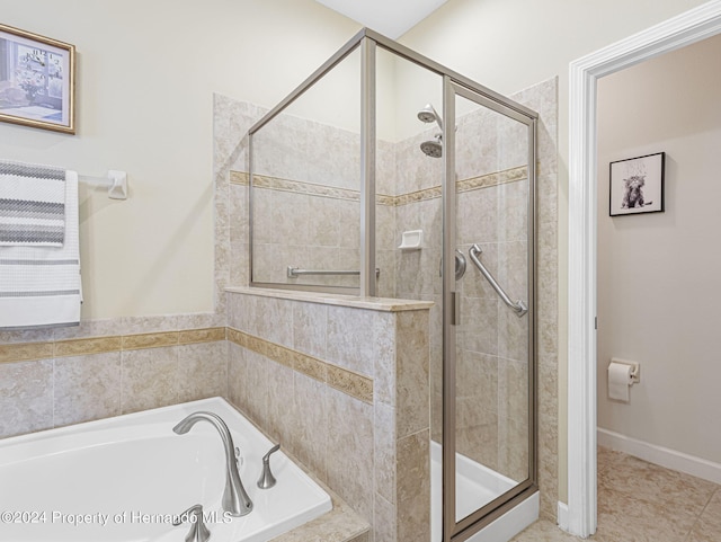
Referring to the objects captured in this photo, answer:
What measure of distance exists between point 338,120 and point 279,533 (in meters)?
1.33

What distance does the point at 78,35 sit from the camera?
1652 millimetres

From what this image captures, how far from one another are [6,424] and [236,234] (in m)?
1.21

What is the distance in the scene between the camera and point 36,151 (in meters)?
1.57

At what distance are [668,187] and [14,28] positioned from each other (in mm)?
3271

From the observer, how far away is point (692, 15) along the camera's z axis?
1366 millimetres

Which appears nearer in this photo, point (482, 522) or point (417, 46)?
point (482, 522)

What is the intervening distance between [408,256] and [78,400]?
1.54 meters

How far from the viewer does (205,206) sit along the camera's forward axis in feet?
6.48

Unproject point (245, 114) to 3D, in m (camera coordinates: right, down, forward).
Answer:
(-0.62, -0.84, 2.08)

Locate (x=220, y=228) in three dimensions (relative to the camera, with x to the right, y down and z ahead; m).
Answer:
(-0.73, -0.22, 2.01)

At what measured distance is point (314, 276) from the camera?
162 cm

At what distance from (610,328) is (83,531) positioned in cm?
286

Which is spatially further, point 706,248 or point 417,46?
point 417,46

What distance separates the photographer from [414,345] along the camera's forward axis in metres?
1.07

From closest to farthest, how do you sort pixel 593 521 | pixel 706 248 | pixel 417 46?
1. pixel 593 521
2. pixel 706 248
3. pixel 417 46

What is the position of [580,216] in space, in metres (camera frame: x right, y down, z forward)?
(0.94, -0.23, 1.65)

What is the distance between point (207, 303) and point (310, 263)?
0.68 metres

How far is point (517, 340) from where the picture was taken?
1764mm

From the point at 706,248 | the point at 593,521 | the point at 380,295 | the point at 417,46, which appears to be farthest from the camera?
the point at 417,46

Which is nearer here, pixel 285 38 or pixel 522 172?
pixel 522 172

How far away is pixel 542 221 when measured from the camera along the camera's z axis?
5.89 feet

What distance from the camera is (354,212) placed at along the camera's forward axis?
4.40ft
